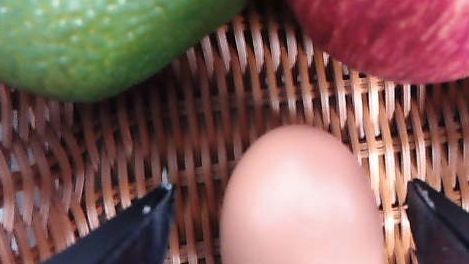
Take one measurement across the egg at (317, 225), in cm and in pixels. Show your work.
Physical size ≈ 4.2 cm
Opposite edges: (220, 225), (381, 225)
Size in the image = 381 - 220 = 161 px
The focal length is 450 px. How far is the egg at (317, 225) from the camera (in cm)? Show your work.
Depth = focal length × physical size / size in the image = 450 × 4.2 / 161 = 11.7 cm
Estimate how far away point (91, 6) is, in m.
0.09
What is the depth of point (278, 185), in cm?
11.0
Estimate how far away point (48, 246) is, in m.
0.13
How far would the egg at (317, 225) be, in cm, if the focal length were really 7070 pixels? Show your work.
Depth = focal length × physical size / size in the image = 7070 × 4.2 / 161 = 184.4 cm
